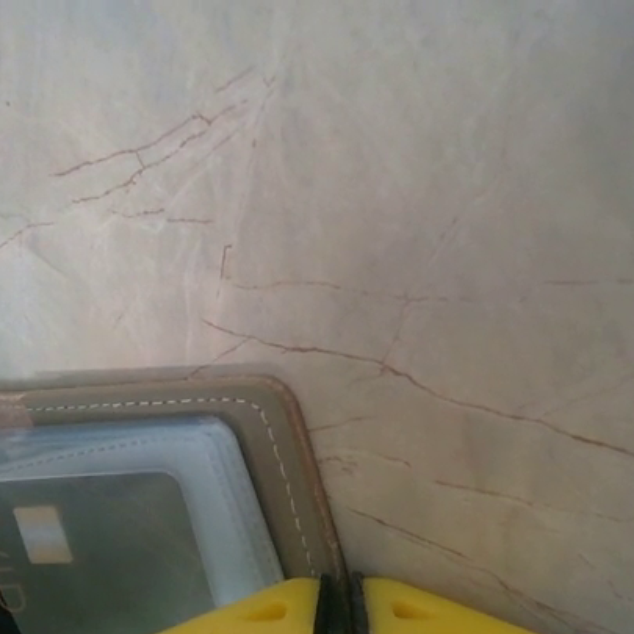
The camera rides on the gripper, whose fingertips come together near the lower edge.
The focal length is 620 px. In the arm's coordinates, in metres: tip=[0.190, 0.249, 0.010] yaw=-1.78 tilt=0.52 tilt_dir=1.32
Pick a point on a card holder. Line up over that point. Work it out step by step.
Card holder: at (282, 454)
Where the gripper would land: (342, 607)
Offset right in the picture ≈ -0.010 m
Offset up in the picture ≈ 0.023 m
Picture right, in the arm's axes = (cos(yaw), sin(yaw)) = (cos(-1.78), sin(-1.78)) = (-0.208, -0.978)
Picture up, in the arm's axes = (-sin(yaw), cos(yaw)) = (0.978, -0.208)
Move = offset right × picture right + offset up × picture up = -0.010 × (-0.208, -0.978) + 0.023 × (0.978, -0.208) = (0.025, 0.005) m
Goal = tip + move = (0.190, 0.249) + (0.025, 0.005) = (0.215, 0.254) m
Length of the move = √(0.025² + 0.005²) = 0.025 m
Lined up to begin with (within 0.02 m)? 0.025 ≥ 0.02, so no
